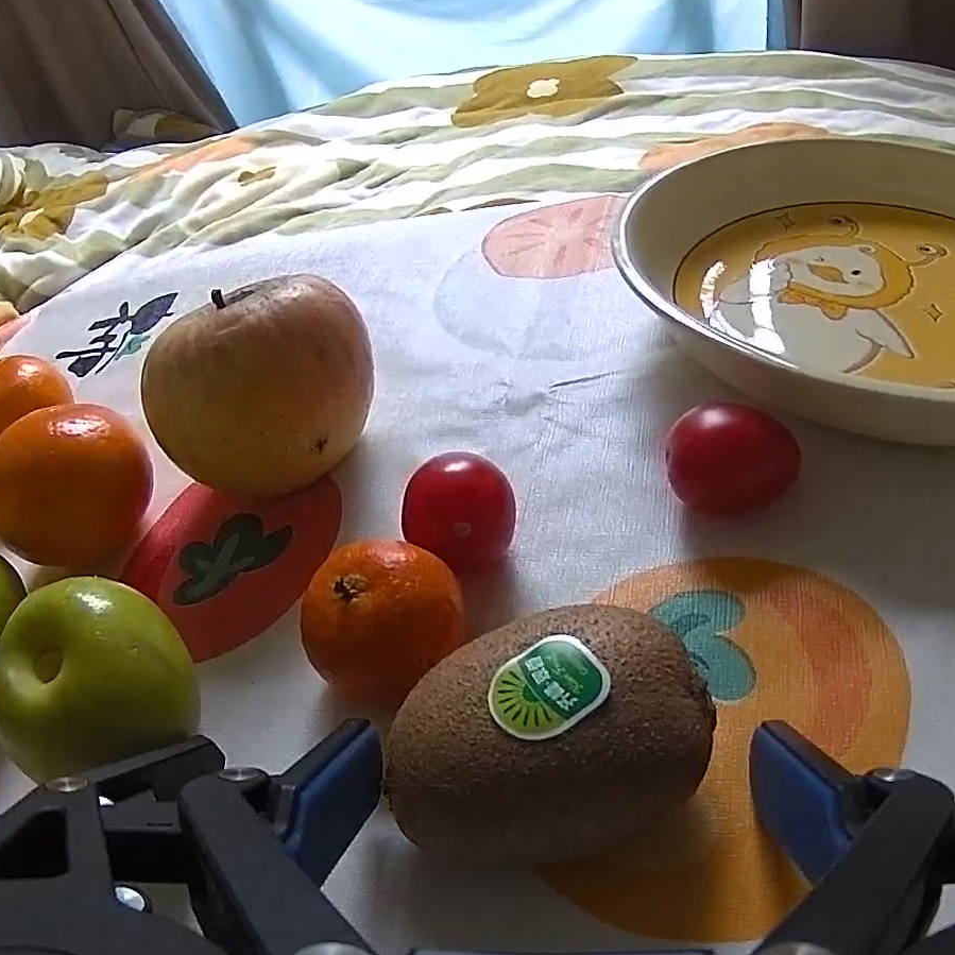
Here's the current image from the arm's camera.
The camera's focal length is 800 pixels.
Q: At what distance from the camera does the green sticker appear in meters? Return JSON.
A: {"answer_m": 0.129}
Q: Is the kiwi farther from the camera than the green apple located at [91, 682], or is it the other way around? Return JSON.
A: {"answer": "green apple"}
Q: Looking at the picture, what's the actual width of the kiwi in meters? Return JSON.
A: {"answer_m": 0.057}
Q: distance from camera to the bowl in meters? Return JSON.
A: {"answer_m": 0.259}
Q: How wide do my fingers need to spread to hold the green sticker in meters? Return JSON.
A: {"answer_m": 0.020}
